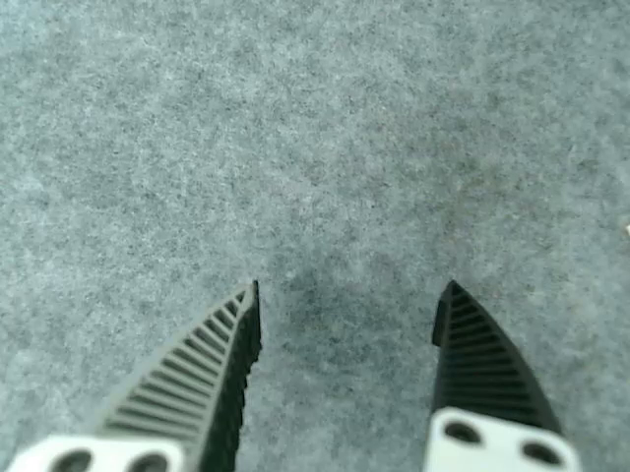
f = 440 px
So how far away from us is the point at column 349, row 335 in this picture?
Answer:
~15.2 centimeters
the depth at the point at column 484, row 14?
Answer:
~17.1 centimeters
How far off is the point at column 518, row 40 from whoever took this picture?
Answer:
~17.2 centimeters
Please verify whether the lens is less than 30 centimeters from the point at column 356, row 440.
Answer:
Yes
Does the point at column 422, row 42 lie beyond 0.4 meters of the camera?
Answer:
No
